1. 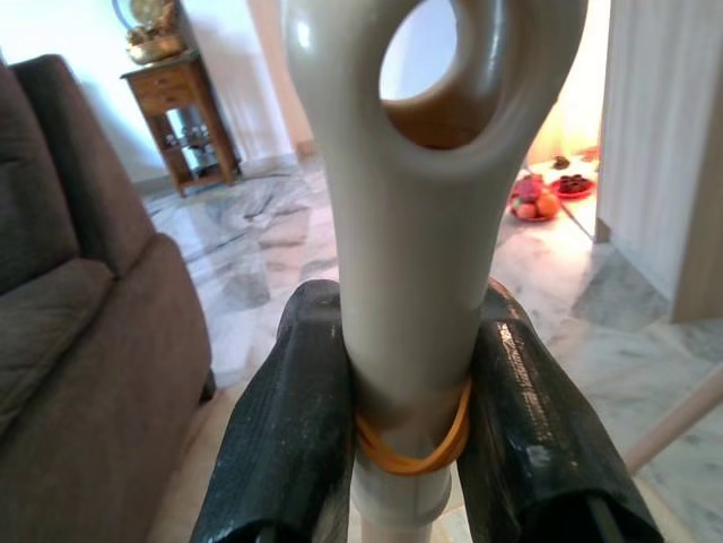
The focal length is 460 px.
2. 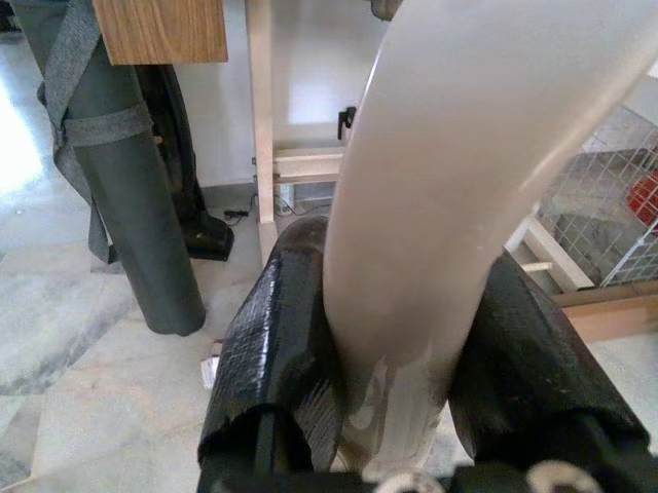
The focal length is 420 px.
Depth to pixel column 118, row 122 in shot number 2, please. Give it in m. 0.597 meters
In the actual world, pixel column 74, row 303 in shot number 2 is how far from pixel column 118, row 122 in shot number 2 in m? 0.576 meters
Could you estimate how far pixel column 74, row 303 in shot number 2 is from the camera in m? 0.976 meters
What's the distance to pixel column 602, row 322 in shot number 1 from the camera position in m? 1.153 meters
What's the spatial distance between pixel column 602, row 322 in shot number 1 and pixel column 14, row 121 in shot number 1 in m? 1.304 meters
